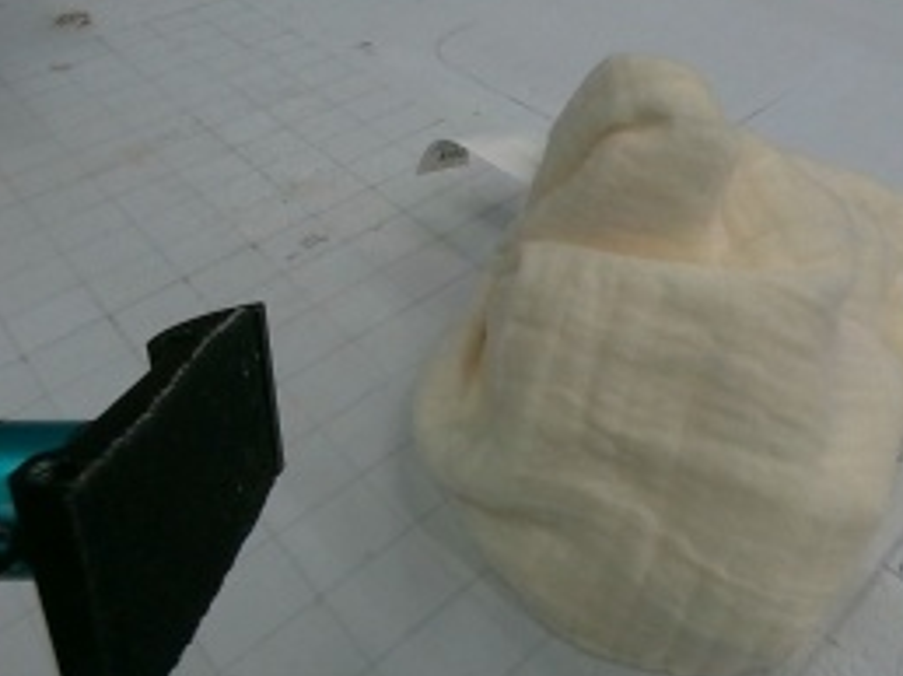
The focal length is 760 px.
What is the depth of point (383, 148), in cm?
28.6
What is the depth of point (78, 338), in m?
0.22
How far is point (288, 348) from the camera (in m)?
0.21
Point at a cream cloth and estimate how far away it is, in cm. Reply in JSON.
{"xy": [666, 404], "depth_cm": 14.0}
